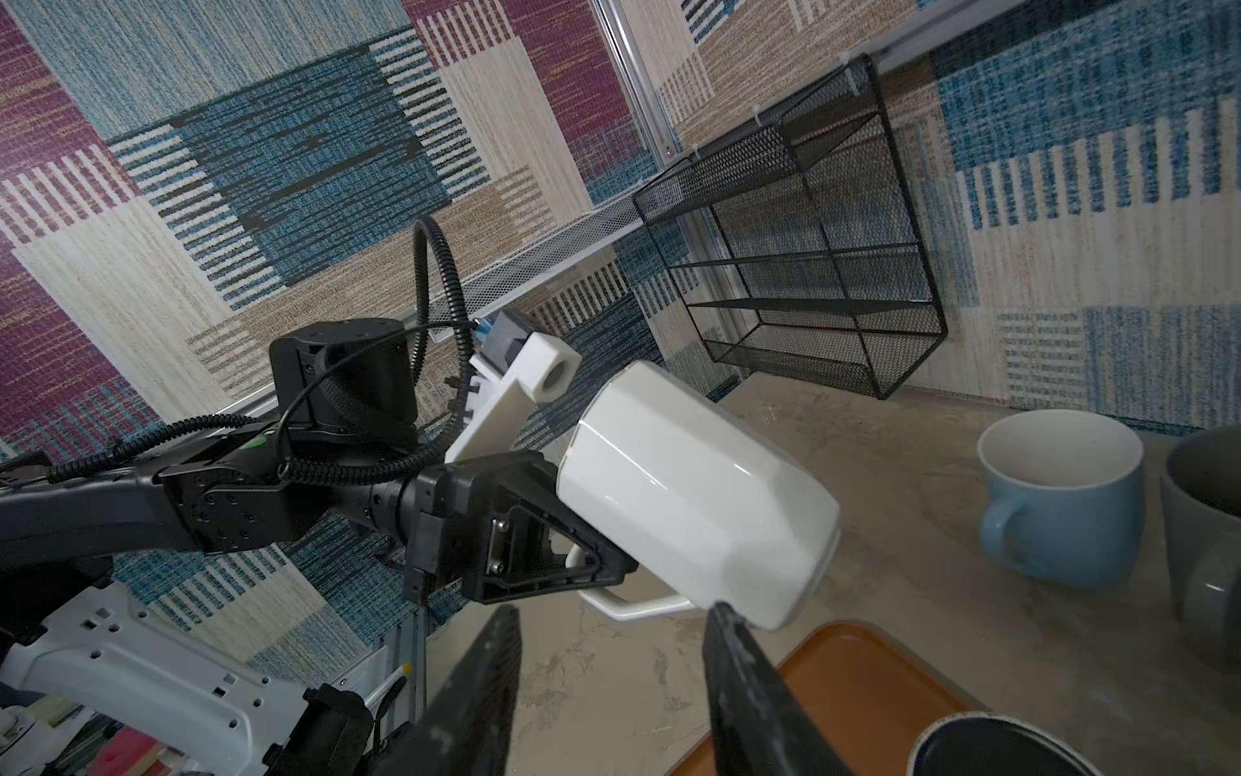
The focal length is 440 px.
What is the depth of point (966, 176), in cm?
44.0
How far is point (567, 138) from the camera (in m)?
0.727
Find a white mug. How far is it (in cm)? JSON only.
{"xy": [687, 489], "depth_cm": 16.9}
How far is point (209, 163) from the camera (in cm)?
55.6
